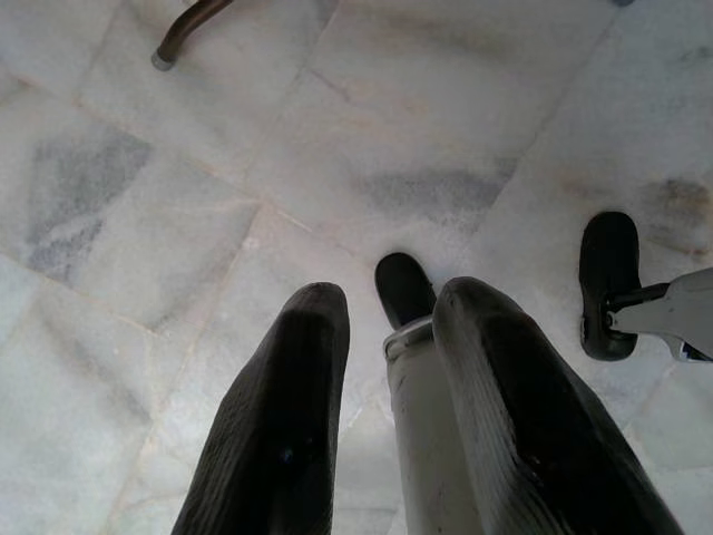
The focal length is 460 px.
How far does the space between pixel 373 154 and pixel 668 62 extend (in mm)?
399

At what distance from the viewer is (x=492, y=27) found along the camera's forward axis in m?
0.601

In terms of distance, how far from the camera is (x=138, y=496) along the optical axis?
700 mm

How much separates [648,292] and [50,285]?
0.810 m

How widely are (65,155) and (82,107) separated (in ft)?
0.244

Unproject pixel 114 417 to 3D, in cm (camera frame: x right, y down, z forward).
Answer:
(-37.3, 22.5, 69.1)

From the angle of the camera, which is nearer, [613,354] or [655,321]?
[655,321]

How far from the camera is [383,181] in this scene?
0.629 meters

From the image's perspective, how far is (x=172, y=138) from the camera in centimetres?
64.7

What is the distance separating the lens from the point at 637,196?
608 mm

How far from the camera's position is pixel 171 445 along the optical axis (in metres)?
0.686

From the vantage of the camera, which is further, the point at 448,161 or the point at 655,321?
the point at 448,161

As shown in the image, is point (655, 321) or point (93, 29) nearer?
point (655, 321)

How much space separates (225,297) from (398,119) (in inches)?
13.66

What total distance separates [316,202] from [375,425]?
32.7 cm

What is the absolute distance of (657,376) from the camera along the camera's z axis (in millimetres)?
632

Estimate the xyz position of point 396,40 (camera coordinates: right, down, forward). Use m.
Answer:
(0.047, -0.306, 0.611)

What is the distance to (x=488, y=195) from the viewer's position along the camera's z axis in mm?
620

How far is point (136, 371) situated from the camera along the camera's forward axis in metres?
0.681

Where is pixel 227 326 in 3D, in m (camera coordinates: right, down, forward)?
(-0.192, 0.083, 0.661)

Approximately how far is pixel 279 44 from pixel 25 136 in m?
0.400
